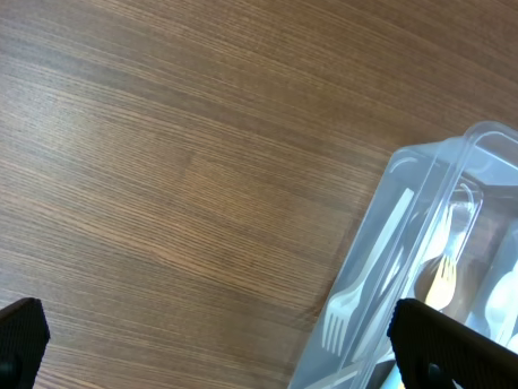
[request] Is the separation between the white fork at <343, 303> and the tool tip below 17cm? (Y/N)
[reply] N
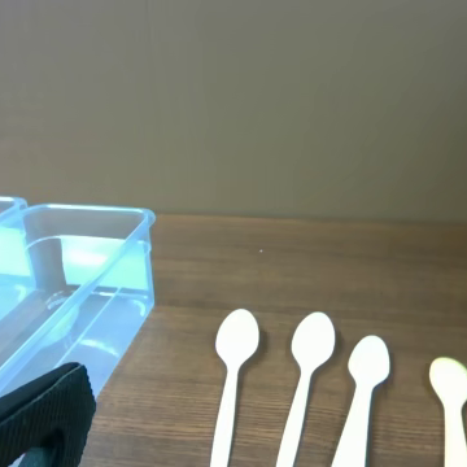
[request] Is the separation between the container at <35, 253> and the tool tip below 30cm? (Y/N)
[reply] N
